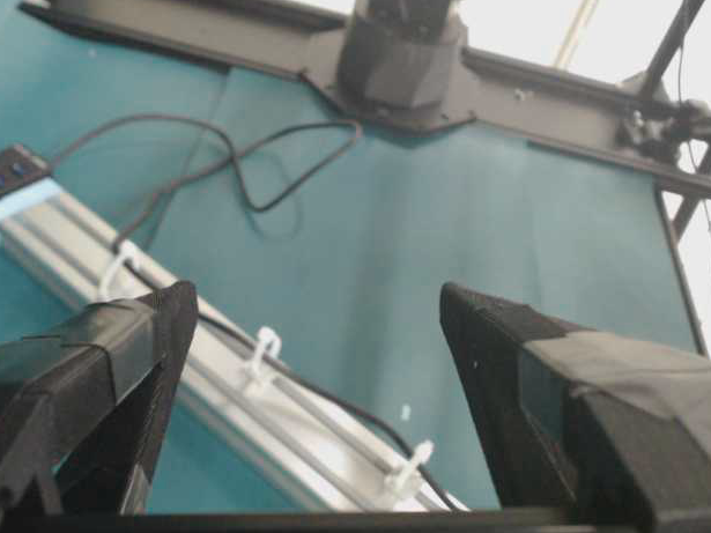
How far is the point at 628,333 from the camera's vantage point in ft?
2.090

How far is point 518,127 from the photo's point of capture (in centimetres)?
83.4

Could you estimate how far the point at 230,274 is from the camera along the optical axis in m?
0.585

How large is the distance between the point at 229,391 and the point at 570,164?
0.498 metres

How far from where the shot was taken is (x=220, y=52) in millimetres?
810

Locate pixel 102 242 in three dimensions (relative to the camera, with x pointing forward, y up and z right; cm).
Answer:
(55.0, 1.8, -19.0)

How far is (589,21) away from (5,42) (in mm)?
1010

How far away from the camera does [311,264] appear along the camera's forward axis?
61.2 cm

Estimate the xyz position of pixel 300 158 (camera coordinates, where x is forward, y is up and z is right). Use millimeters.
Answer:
(709, 104, -54)

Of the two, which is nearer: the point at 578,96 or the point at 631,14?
the point at 578,96

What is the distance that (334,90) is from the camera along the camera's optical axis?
2.573 feet

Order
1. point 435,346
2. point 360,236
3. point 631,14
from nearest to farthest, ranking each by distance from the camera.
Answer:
point 435,346 → point 360,236 → point 631,14

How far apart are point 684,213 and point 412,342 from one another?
396mm

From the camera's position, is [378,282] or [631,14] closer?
[378,282]

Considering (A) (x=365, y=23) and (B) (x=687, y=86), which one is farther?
(B) (x=687, y=86)

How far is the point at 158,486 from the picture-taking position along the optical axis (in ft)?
1.471

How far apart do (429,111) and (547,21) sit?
0.684 m

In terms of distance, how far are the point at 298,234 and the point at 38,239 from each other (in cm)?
20.9

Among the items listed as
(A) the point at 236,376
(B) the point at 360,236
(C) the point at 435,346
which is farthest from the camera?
(B) the point at 360,236

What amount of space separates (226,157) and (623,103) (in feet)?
1.754

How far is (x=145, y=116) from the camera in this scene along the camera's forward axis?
0.704m

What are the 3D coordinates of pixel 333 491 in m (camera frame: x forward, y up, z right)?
(0.438, -0.134, -0.013)

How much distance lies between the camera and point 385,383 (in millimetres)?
543
